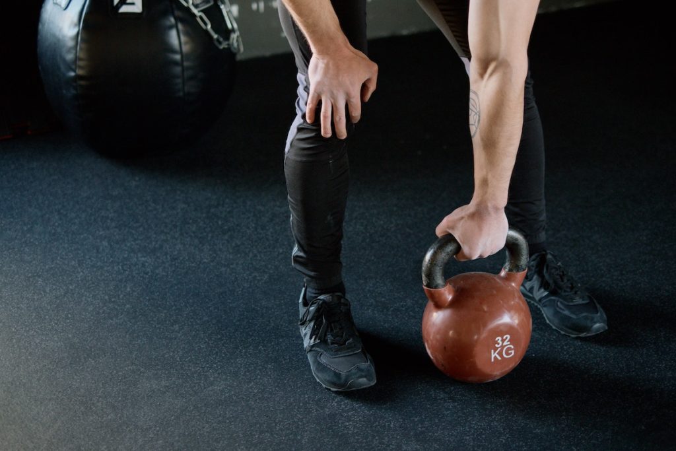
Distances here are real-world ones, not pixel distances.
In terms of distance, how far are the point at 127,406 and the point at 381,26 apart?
2366mm

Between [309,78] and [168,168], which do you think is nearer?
[309,78]

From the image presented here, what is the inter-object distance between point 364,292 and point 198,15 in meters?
1.03

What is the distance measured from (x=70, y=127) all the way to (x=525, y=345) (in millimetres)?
1582

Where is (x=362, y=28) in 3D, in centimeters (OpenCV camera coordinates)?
(5, -36, 132)

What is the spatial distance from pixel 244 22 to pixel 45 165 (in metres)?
1.16

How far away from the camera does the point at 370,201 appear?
2.09 m

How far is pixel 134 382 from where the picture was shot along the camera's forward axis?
144 cm

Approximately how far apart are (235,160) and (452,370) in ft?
4.09

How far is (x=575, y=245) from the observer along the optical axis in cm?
184

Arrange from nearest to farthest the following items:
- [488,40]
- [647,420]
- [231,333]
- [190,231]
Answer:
[488,40] → [647,420] → [231,333] → [190,231]

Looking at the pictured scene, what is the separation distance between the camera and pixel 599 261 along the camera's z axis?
1.78m

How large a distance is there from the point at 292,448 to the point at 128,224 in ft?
3.18

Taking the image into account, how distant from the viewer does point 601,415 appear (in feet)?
4.35

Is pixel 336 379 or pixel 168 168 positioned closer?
pixel 336 379

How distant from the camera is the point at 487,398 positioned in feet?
4.51

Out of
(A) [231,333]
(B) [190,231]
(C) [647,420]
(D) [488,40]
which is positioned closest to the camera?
(D) [488,40]

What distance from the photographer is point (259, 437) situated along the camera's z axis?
4.28 feet

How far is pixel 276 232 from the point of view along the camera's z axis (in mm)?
1953

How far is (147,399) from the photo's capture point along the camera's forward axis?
1.40 metres

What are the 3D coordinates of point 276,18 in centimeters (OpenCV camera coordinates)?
(-27, -90, 310)

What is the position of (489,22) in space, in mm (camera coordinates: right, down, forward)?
(231, -310, 1096)

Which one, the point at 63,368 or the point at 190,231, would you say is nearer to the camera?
the point at 63,368
